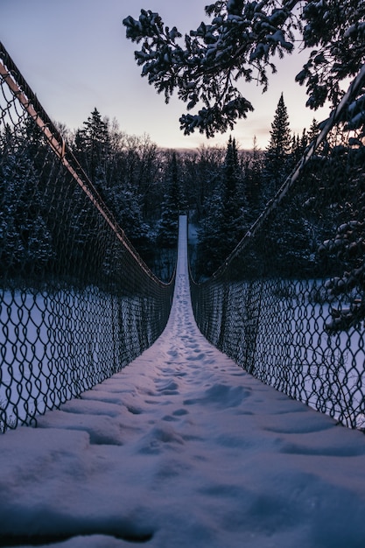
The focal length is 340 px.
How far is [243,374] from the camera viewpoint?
3217 mm

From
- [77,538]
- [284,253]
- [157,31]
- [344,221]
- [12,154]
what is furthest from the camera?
[157,31]

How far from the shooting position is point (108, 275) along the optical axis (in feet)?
11.4

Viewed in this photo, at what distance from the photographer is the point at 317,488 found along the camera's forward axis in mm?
953

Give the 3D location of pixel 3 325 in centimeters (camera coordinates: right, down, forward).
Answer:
(-73, 21, 141)

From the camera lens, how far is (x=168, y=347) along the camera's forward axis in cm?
595

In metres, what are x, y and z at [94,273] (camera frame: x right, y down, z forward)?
(-0.75, 0.00, 2.90)

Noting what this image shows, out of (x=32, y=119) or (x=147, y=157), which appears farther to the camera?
(x=147, y=157)

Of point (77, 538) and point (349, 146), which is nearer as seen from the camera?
point (77, 538)

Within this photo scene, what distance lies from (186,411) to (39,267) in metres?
1.15

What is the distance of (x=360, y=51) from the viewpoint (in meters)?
3.17

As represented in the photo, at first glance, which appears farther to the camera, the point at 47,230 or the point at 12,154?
the point at 47,230

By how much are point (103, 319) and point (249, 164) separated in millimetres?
65426

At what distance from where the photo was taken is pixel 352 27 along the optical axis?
2.53 m

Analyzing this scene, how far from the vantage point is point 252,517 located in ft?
2.92

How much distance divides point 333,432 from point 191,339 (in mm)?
5656

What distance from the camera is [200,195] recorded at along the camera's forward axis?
49688 mm

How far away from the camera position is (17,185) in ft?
8.13

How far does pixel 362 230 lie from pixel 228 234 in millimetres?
25453

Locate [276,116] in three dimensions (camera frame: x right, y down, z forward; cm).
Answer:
(1024, -1717, 3762)

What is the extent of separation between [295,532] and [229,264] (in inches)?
162

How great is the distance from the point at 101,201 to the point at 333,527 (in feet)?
8.53

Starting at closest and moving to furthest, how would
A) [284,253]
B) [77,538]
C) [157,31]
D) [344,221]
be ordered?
[77,538]
[344,221]
[284,253]
[157,31]
